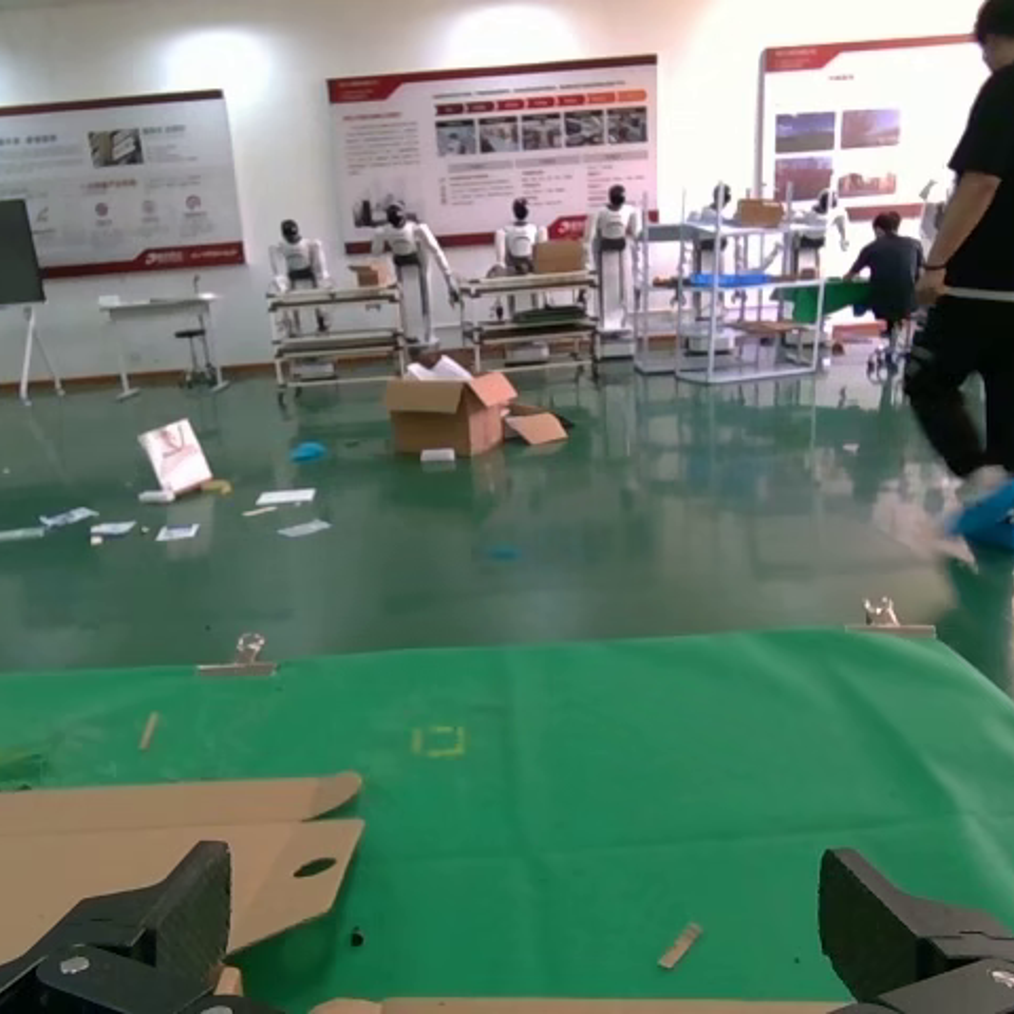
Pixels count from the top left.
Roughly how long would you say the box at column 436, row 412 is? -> 623 mm
